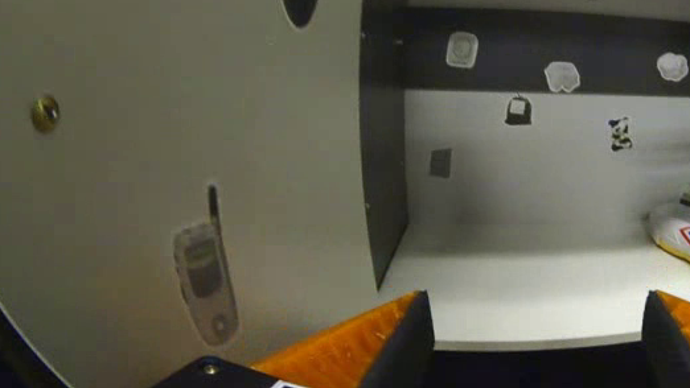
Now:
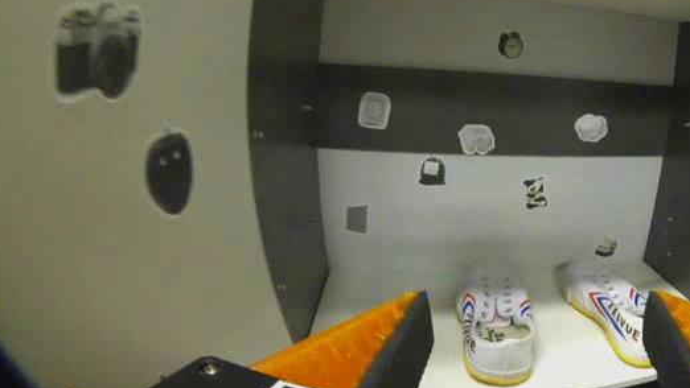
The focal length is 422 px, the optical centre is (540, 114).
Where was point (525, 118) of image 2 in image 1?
[608, 56]
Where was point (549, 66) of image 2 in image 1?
[629, 7]
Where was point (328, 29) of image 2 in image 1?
out of view
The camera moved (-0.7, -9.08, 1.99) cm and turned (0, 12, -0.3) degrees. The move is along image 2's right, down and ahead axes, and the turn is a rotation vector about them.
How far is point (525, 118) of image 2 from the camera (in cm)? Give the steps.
In image 1: (608, 56)
Lens distortion: too large to triangulate
Estimated depth ~ 53.2 cm
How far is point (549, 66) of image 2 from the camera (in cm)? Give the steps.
In image 1: (629, 7)
Lens distortion: too large to triangulate
Estimated depth ~ 52.2 cm
